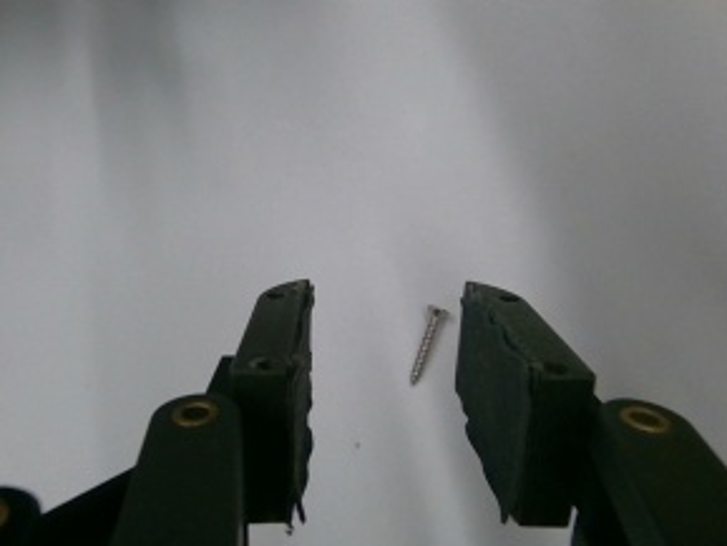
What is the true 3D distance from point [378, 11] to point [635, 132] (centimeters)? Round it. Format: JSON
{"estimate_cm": 11}
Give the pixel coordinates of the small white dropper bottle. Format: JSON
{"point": null}
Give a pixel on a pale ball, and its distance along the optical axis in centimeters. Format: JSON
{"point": null, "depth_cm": null}
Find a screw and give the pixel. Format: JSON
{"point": [428, 345]}
